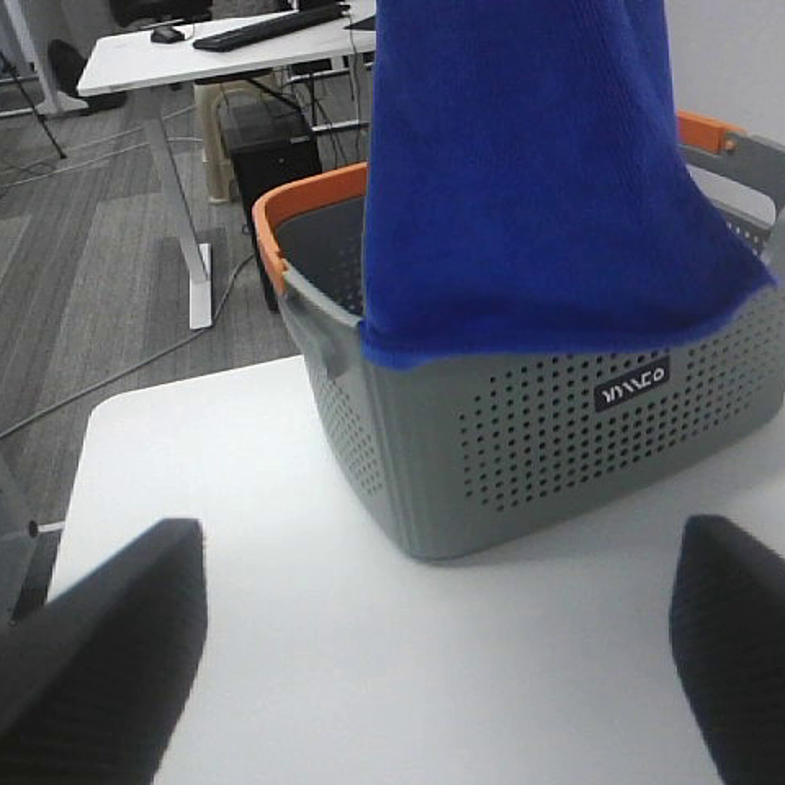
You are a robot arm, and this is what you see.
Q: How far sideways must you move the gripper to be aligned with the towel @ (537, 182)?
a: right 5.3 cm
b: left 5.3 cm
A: a
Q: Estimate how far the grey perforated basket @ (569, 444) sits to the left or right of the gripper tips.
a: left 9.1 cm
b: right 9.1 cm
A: b
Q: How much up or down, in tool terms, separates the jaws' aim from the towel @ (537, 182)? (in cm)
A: Up 1.4 cm.
